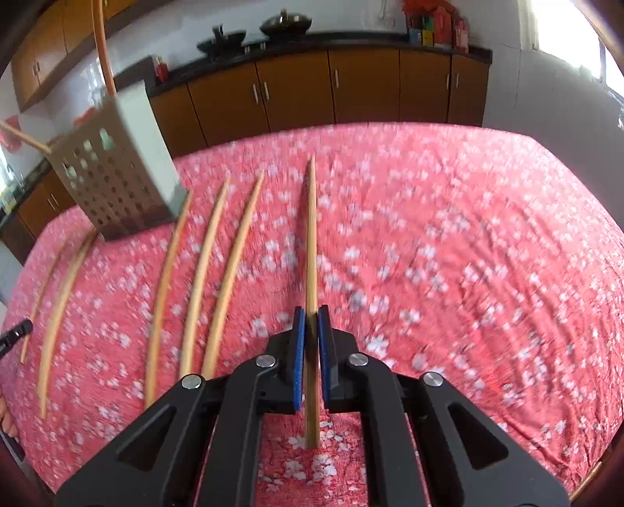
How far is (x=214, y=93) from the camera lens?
3.266 feet

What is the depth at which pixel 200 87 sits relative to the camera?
950mm

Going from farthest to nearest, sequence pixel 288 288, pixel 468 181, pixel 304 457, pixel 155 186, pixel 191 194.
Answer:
pixel 191 194
pixel 468 181
pixel 155 186
pixel 288 288
pixel 304 457

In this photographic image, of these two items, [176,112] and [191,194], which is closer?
[191,194]

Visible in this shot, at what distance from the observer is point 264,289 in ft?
0.512

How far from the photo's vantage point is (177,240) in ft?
0.644

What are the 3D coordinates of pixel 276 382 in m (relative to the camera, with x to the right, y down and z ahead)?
(-0.011, 0.040, 0.067)

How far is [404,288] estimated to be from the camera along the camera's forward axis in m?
0.143

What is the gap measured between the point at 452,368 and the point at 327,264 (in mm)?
105

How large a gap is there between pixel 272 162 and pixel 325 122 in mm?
1187

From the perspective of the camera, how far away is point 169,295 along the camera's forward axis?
0.160 meters

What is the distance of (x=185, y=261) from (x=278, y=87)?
4.081 ft

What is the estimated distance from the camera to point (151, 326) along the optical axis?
14.1 centimetres

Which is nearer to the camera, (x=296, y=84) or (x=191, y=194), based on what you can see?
(x=191, y=194)

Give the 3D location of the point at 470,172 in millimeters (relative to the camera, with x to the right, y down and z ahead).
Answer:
(187, -96, 227)

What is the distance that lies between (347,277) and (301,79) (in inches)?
50.80

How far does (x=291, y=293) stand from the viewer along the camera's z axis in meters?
0.152

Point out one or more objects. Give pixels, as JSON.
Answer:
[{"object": "chopstick", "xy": [102, 47]}]
